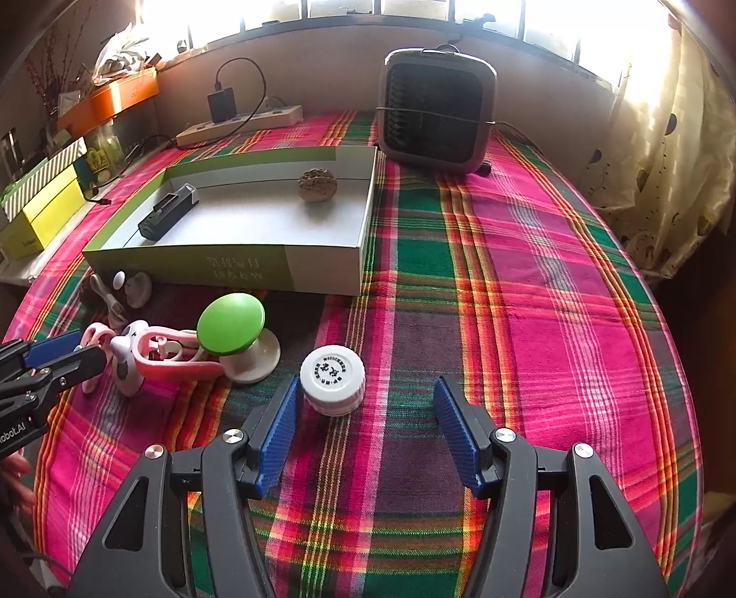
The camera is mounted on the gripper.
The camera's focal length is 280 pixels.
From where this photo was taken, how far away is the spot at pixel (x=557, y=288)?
6.6 inches, roughly.
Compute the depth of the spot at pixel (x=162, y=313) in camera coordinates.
About 6.0 inches.
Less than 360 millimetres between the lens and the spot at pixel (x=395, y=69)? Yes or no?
Yes
